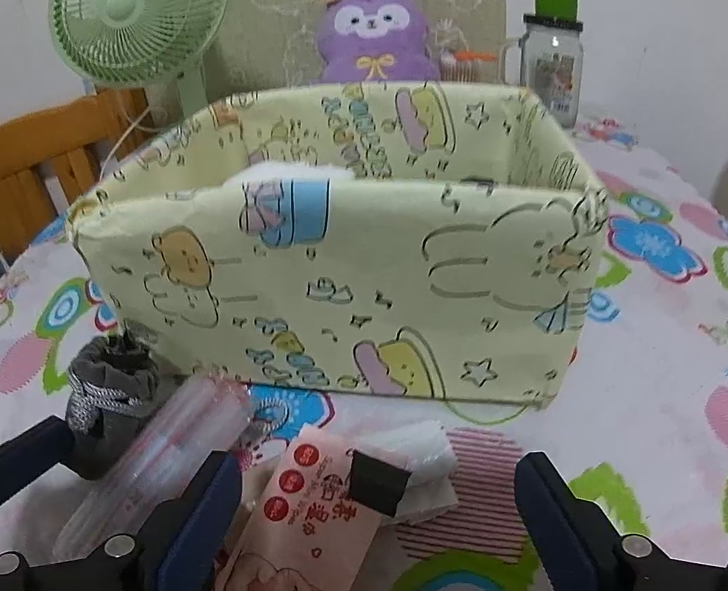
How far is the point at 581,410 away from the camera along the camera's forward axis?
16.2 centimetres

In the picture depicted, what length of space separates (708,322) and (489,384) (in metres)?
0.160

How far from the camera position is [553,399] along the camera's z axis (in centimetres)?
15.9

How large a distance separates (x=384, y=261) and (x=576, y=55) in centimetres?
44.3

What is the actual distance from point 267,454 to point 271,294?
0.221 ft

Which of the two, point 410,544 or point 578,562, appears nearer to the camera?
point 578,562

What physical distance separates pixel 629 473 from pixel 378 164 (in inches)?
8.44

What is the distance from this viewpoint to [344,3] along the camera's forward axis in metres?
0.455

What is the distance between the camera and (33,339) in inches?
9.40

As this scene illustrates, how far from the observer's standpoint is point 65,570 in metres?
0.057

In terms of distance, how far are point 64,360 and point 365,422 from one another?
19.5cm

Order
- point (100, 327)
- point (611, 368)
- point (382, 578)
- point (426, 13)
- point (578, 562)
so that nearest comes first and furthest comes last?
point (578, 562), point (382, 578), point (611, 368), point (100, 327), point (426, 13)

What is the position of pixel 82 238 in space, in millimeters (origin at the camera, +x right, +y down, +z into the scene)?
(-104, -24, 134)

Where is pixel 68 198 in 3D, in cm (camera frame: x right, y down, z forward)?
(-56.5, -20.3, 67.3)

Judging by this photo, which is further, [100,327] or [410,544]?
[100,327]

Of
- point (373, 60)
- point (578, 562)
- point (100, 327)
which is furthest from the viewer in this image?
point (373, 60)

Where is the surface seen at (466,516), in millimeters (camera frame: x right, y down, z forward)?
(36, 78, 135)

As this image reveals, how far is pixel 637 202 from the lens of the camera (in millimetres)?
305

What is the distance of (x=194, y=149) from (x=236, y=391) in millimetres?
141

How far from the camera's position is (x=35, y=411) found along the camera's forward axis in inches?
7.41

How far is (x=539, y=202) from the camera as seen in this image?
108mm

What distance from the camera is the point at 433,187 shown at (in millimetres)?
113

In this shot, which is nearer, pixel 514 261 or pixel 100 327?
pixel 514 261
